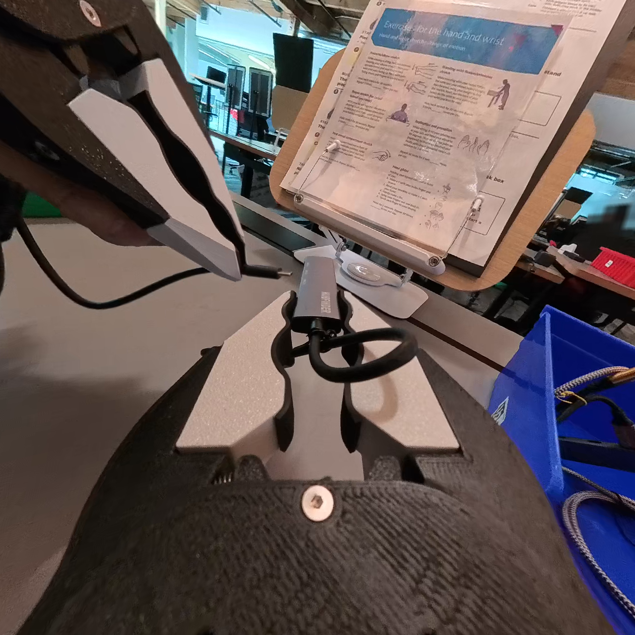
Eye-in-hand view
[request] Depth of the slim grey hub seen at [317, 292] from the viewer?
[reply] 13.7 cm
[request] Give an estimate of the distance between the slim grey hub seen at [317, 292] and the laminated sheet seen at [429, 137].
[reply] 31.3 cm
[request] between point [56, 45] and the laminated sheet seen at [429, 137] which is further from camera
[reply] the laminated sheet seen at [429, 137]
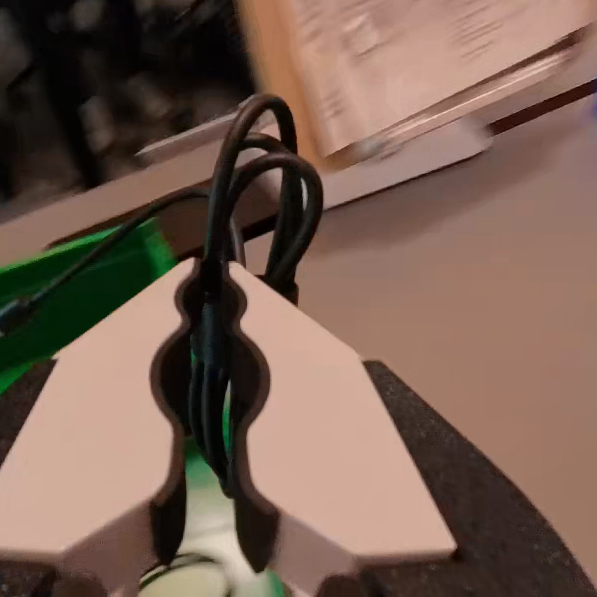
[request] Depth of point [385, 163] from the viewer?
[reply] 59.0 cm
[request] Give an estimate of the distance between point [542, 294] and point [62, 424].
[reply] 46.9 cm
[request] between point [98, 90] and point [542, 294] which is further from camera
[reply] point [98, 90]
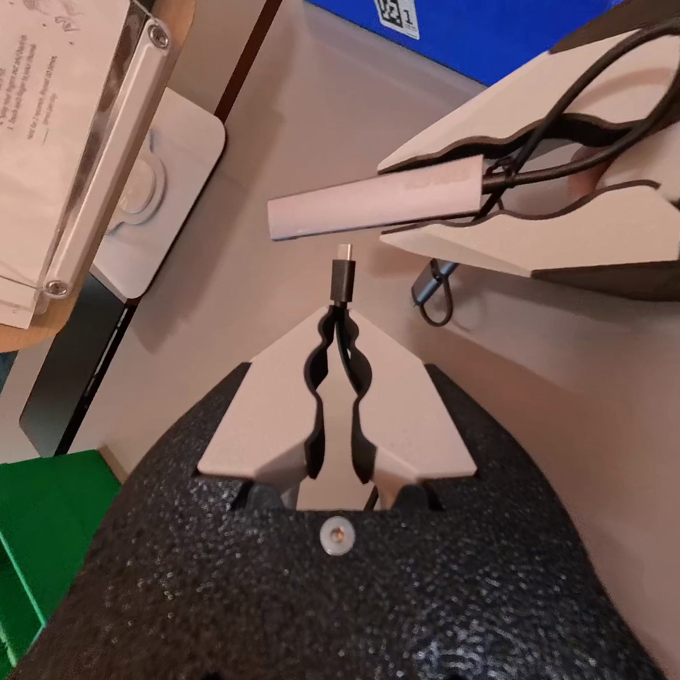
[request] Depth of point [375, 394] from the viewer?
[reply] 8.5 cm
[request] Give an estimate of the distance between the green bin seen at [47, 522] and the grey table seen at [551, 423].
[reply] 43.1 cm
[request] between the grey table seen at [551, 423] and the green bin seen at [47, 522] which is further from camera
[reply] the green bin
